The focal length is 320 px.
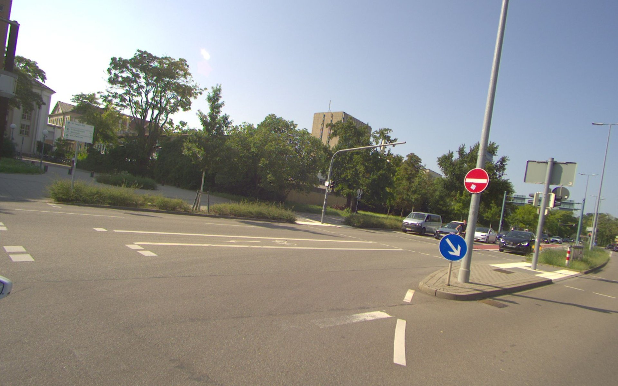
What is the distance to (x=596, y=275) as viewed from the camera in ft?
48.2

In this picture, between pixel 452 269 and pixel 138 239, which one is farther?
pixel 452 269

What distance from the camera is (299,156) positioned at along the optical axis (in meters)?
25.9

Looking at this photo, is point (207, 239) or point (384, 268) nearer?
point (384, 268)

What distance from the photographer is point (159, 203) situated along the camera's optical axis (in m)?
15.8

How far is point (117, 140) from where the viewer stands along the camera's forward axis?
48323 mm

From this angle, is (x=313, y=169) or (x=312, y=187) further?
(x=312, y=187)

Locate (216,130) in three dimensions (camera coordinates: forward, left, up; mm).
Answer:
(17427, 5171, 3784)

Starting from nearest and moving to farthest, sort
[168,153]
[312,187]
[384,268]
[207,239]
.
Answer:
1. [384,268]
2. [207,239]
3. [312,187]
4. [168,153]

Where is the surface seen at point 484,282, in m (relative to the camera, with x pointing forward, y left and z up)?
(8.05, -4.42, -1.97)

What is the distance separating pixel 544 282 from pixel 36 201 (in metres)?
18.5

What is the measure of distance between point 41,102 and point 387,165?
69950 millimetres

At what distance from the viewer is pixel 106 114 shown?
48078 millimetres

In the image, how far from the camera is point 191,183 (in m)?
33.6

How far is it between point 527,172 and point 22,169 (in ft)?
98.6

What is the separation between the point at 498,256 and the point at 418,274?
11.5m

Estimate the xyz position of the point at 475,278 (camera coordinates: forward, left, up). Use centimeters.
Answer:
(849, -441, -197)

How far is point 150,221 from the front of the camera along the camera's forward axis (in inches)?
456

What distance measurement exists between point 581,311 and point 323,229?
44.8 feet

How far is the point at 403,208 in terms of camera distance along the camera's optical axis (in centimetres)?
5577

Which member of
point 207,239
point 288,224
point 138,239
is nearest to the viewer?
point 138,239

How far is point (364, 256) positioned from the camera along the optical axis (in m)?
10.5

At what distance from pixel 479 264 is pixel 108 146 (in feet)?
157
